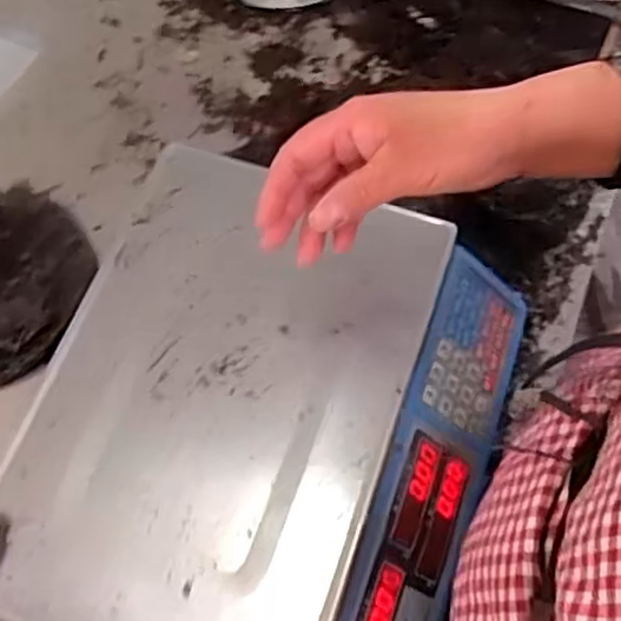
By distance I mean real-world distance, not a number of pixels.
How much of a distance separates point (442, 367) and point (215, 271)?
0.580 ft

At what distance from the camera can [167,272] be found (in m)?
0.535

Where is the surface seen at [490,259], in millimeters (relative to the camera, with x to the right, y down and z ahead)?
(176, -51, 735)

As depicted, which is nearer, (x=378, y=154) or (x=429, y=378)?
(x=378, y=154)

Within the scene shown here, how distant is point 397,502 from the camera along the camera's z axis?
512 millimetres

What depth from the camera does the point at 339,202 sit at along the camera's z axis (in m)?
0.376

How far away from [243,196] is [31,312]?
0.271m

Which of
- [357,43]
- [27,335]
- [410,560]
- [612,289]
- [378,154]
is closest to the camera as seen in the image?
[378,154]

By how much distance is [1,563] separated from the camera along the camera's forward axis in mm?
460

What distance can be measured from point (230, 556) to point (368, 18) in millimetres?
631

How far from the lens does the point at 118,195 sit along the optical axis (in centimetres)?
78.2

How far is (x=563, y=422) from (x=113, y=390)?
0.924 ft

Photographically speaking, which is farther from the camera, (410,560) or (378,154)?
(410,560)

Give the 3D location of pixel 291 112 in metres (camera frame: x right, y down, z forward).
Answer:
(-0.021, -0.220, 0.814)

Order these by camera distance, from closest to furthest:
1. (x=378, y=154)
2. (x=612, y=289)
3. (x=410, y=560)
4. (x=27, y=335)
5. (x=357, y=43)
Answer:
(x=378, y=154)
(x=410, y=560)
(x=27, y=335)
(x=357, y=43)
(x=612, y=289)

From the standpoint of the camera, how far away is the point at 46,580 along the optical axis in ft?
1.501

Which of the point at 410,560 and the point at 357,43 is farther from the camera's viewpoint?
the point at 357,43

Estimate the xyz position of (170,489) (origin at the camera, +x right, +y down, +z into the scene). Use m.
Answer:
(-0.086, 0.108, 0.476)

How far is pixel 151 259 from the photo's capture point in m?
0.541

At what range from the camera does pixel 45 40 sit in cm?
83.1

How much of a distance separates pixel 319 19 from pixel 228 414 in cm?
55.5

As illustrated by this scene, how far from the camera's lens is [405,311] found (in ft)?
1.764

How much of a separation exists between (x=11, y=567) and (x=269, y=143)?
491 mm
